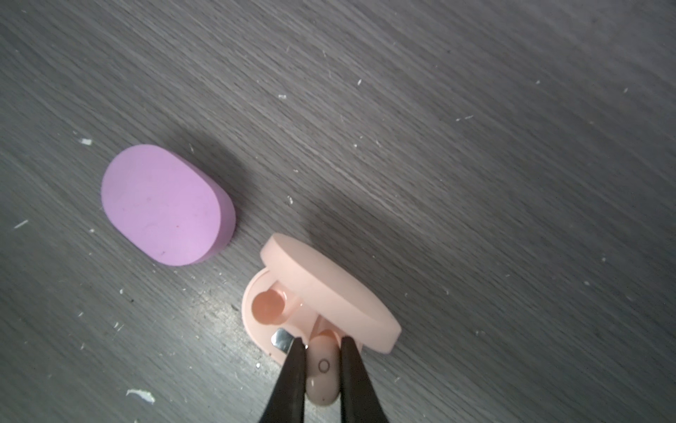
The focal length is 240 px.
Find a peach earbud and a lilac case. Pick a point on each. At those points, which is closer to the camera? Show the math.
Peach earbud: at (321, 365), depth ≈ 7.6 cm
Lilac case: at (164, 205), depth ≈ 10.4 cm
Compare the depths: 7.6 < 10.4
Closer: peach earbud
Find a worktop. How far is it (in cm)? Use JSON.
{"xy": [476, 110], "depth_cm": 12.6}
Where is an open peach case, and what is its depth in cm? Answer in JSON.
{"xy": [330, 289], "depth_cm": 7.4}
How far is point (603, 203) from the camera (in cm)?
12.2
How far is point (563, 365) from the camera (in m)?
0.120
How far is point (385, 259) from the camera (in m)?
0.125
